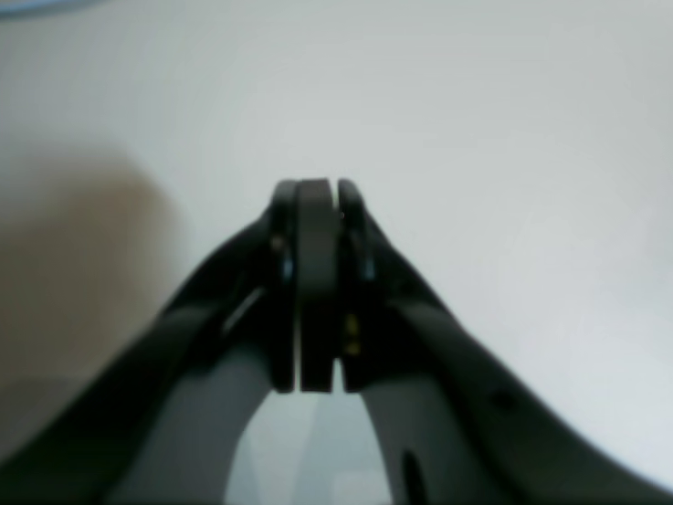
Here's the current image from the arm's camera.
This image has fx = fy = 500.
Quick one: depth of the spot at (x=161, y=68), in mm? The spot at (x=161, y=68) has a depth from the camera of 205mm.
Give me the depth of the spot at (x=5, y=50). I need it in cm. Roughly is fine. From where the picture was taken, the spot at (x=5, y=50) is about 21cm away.
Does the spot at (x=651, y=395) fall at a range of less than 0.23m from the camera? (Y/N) Y
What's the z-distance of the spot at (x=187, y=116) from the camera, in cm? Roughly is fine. Measured from the camera, the spot at (x=187, y=116) is 20cm away.
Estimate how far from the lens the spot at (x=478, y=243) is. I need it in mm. Relative to the camera, the spot at (x=478, y=243) sits at a depth of 188mm.
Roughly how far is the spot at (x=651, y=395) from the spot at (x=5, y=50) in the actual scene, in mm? Measured point to point, the spot at (x=651, y=395) and the spot at (x=5, y=50) are 294mm apart.
